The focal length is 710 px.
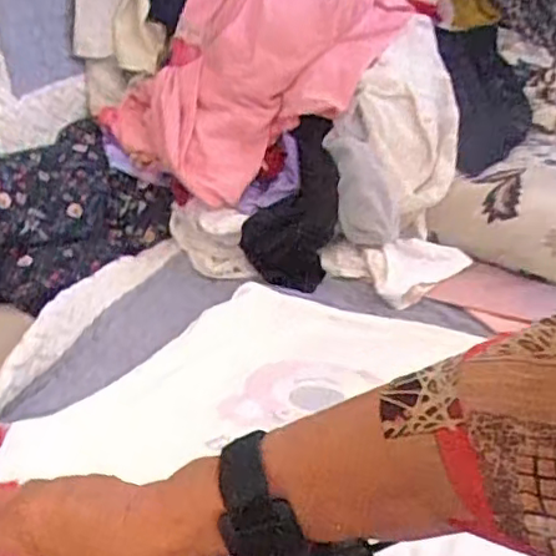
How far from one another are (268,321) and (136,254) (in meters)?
0.243

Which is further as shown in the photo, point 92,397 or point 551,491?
point 92,397

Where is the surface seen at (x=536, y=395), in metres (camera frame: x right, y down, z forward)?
(0.103, 0.047, 0.281)

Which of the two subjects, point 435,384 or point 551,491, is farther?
point 435,384

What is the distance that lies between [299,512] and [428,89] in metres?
0.706

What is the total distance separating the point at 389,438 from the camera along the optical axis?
12.03 inches

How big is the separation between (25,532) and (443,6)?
1025 mm

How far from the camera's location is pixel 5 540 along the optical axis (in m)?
0.342

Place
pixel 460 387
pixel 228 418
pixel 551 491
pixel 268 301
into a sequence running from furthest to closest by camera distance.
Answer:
pixel 268 301, pixel 228 418, pixel 460 387, pixel 551 491

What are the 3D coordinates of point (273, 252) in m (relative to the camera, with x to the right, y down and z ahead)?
(-0.005, -0.030, 0.843)

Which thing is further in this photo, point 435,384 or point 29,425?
point 29,425

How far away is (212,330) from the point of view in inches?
26.91

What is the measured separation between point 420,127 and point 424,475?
0.655 metres

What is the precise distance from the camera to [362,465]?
1.013 ft

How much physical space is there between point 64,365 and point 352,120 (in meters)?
0.450

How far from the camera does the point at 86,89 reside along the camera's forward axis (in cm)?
96.8

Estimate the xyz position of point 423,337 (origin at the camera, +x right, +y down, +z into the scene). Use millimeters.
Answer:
(138, 56, 673)

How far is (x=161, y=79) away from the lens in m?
0.923

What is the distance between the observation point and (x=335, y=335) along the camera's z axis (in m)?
0.683

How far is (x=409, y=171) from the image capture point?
843mm

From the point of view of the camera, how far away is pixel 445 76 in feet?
3.088

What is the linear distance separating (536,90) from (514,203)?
1.085 ft

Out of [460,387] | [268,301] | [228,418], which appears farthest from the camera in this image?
[268,301]
